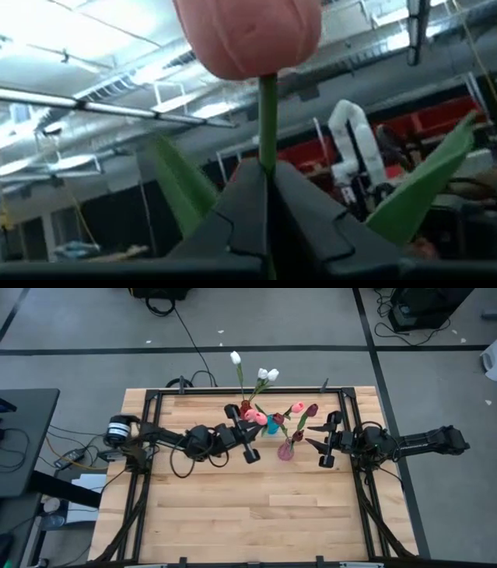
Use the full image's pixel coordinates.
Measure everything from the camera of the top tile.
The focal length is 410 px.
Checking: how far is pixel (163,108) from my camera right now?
About 4.79 m.
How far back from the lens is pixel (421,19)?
About 3.53 m.
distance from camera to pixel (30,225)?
About 4.64 m.
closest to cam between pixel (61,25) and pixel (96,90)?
Pixel (61,25).
